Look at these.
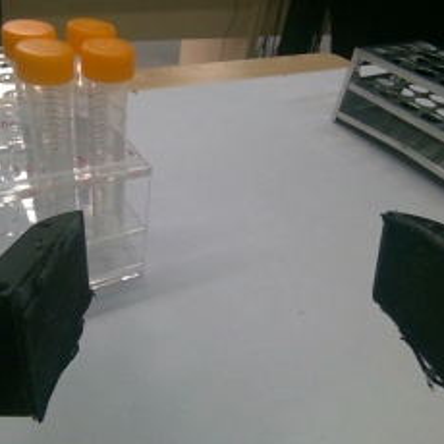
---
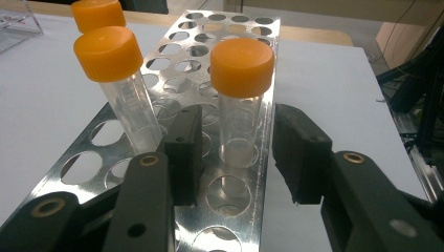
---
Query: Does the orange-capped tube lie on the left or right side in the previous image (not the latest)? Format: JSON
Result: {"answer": "left"}
